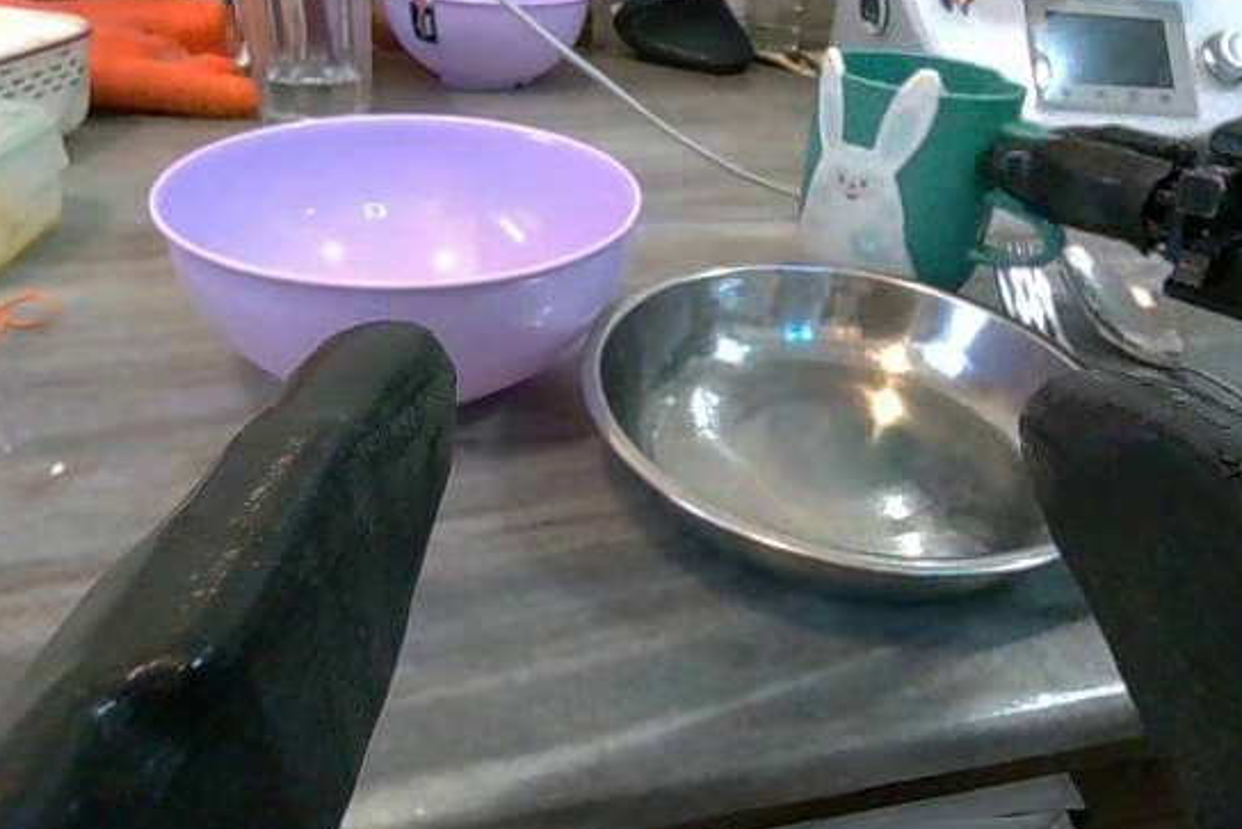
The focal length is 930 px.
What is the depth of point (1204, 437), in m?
0.08
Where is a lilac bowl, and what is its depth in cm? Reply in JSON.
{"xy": [482, 231], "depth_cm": 33.6}
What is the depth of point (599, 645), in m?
0.21
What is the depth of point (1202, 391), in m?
0.34
